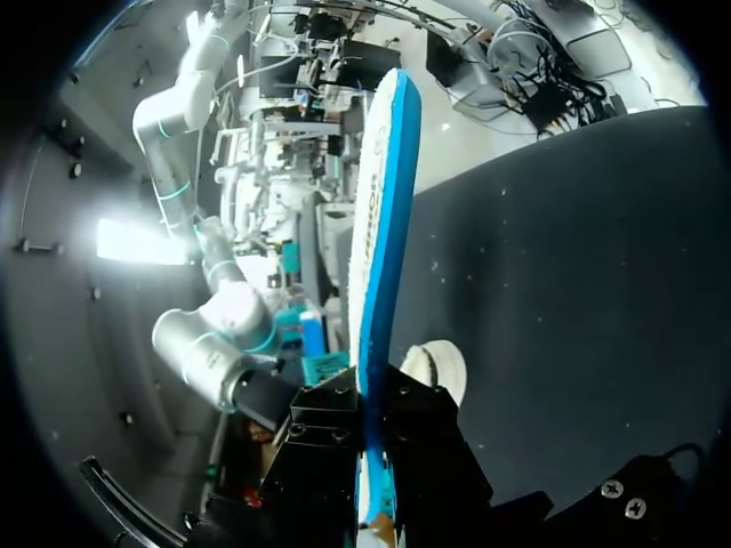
Question: i need the depth for the surface at [544, 328]
Round it.
Answer: Approximately 16cm.

Question: Find the distance between the surface at [447, 192] and the camera. Round it.
Answer: Approximately 27cm.

Question: Could you estimate how far the surface at [572, 223] is from the camera? Round it.
Answer: Approximately 13cm.

Question: Looking at this photo, would you say the surface at [323, 344] is nearer to the camera than the surface at [432, 375]?
Answer: No.

